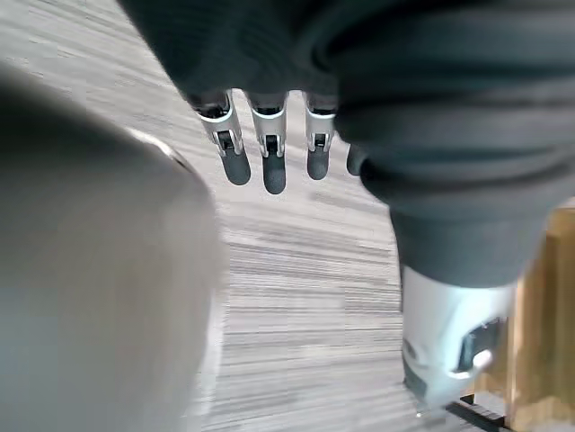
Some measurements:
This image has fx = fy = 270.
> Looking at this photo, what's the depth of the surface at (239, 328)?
577 millimeters
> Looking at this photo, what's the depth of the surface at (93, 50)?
463 millimeters
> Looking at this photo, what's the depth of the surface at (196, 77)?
79 millimeters
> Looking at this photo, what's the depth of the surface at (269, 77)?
73 millimeters
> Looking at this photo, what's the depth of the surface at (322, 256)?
691 millimeters
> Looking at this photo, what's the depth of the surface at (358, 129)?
55 millimeters
